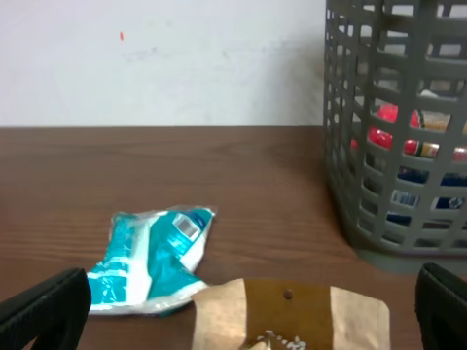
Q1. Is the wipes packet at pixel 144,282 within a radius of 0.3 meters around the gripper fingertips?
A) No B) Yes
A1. B

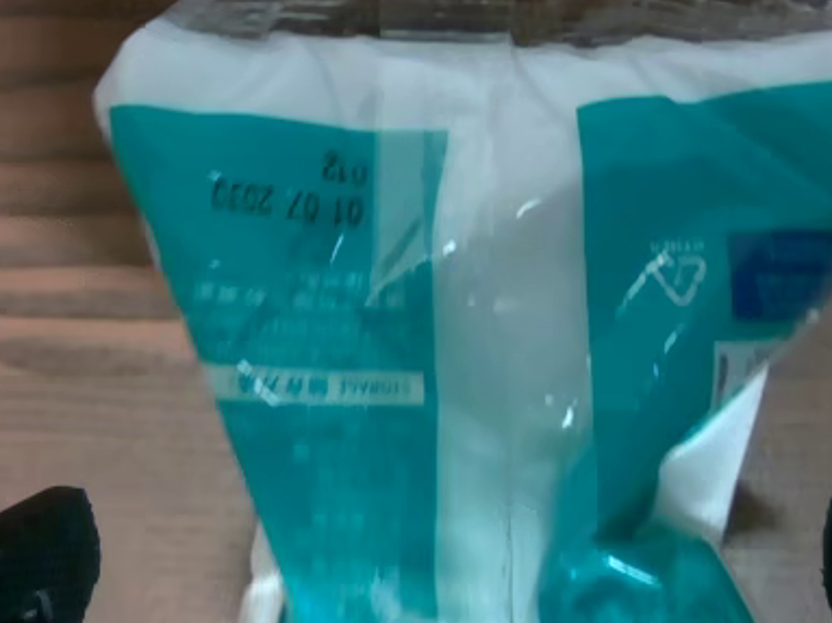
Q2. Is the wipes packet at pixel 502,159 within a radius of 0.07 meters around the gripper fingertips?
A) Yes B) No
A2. A

